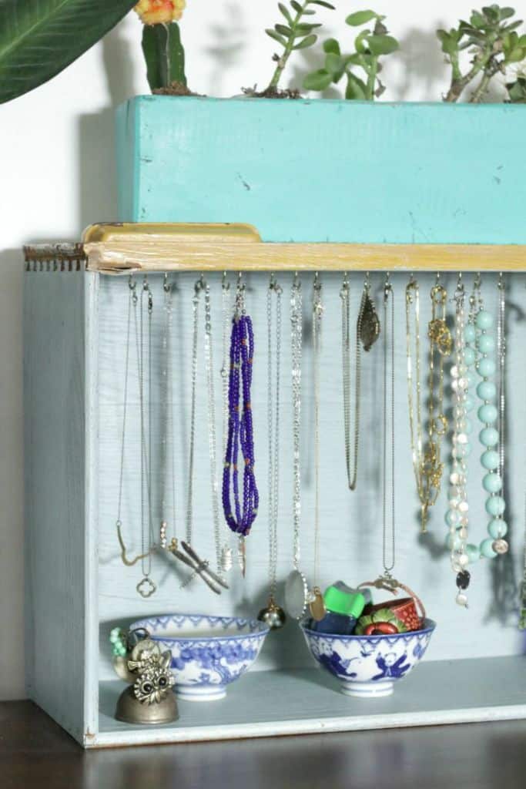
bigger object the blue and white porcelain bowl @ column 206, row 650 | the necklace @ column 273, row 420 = The necklace
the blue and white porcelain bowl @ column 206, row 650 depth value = 1.8 metres
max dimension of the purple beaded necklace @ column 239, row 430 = 0.2 metres
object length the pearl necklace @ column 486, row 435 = 0.3 metres
